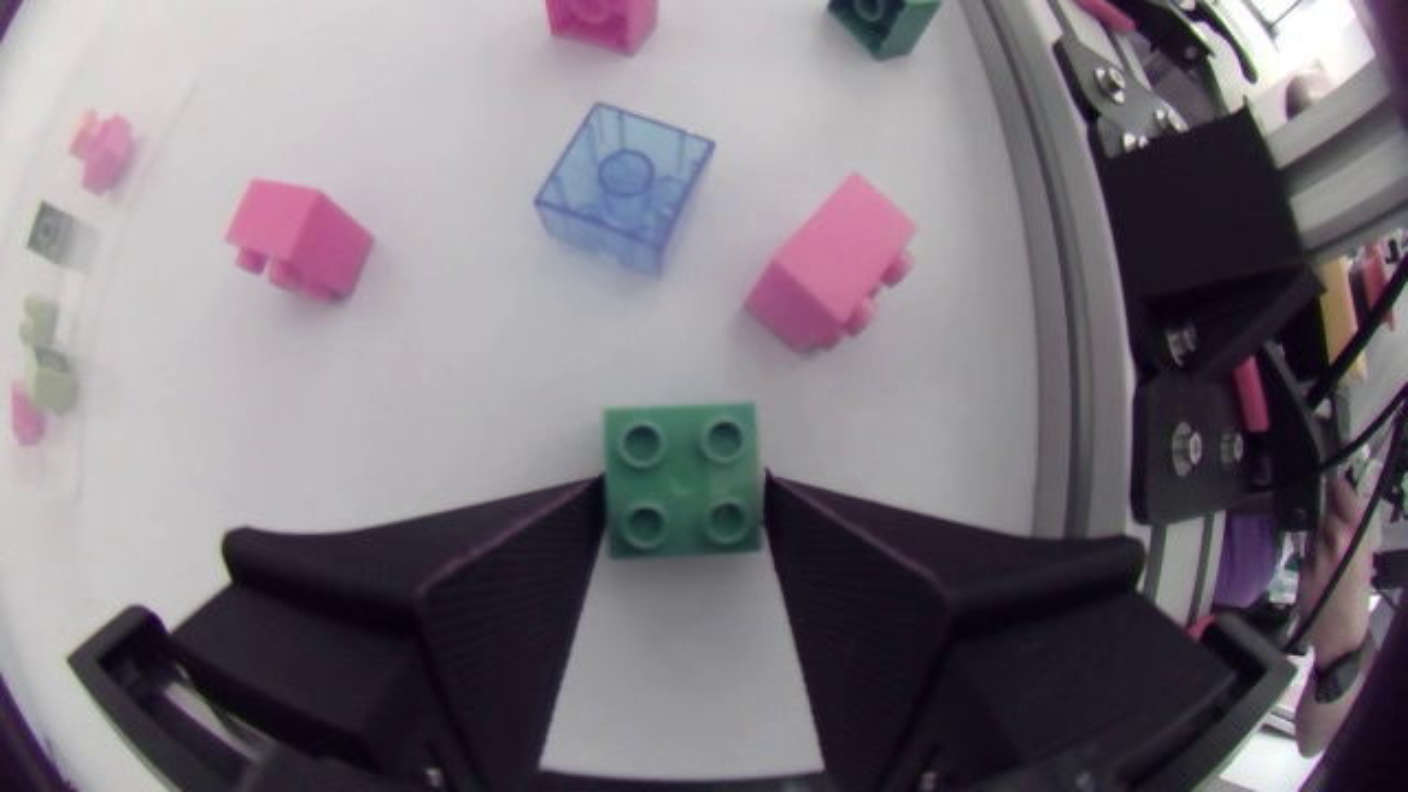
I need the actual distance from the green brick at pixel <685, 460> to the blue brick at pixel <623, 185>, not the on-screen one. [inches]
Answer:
2.4
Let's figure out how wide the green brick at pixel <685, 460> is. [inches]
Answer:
1.2
